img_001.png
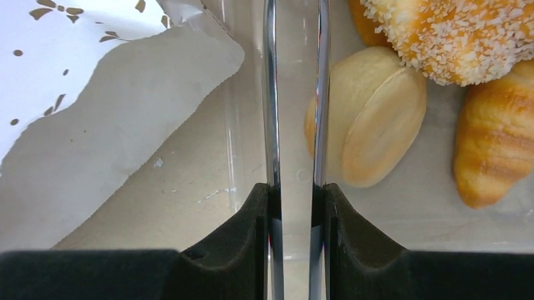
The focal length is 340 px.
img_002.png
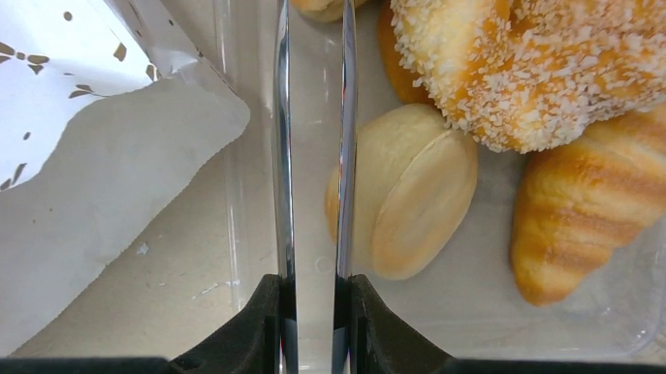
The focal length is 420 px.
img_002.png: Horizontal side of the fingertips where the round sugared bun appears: right
